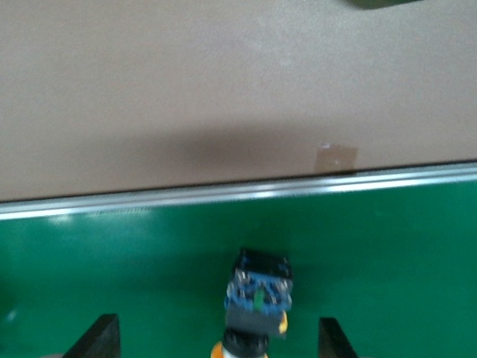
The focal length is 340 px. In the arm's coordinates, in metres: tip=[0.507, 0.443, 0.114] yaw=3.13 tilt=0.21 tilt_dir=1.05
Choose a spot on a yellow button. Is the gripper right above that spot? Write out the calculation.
Yellow button: pixel (254, 316)
Going straight down, the gripper lands at: (229, 294)
Error right in the image: about 0.015 m
Error up in the image: about -0.010 m
Image right, in the arm's axes = (cos(yaw), sin(yaw)) = (cos(3.13), sin(3.13)) = (-1.000, 0.012)
Image up, in the arm's axes = (-sin(yaw), cos(yaw)) = (-0.012, -1.000)
Move = error right * image right + error up * image up = 0.015 * (-1.000, 0.012) + (-0.010) * (-0.012, -1.000) = (-0.015, 0.010) m
New position = tip + move = (0.507, 0.443) + (-0.015, 0.010) = (0.492, 0.453) m
Distance to move = sqrt((-0.015)^2 + 0.010^2) = 0.018 m
Lined up (within 0.02 m)? 0.018 < 0.02, so yes
